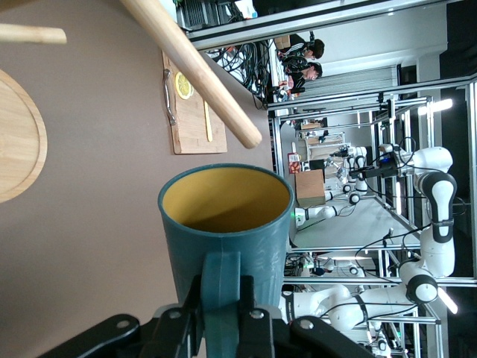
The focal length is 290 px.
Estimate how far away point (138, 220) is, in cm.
48.8
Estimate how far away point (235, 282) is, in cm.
13.0
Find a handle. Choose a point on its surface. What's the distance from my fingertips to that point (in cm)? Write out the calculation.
Where the fingertips would meet: at (222, 291), depth ≈ 16.4 cm
Handle: at (221, 288), depth ≈ 12.8 cm
Forward = object depth - fingertip depth = 12.8 - 16.4 = -3.6 cm
Right of the fingertips ≈ 0.2 cm
Down from the fingertips ≈ -1.5 cm
Distance = √(forward² + right² + down²) = √((-3.6)² + 0.2² + (-1.5)²) = 3.9 cm
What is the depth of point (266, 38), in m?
0.67
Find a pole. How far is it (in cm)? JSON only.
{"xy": [191, 66], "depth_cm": 10.8}
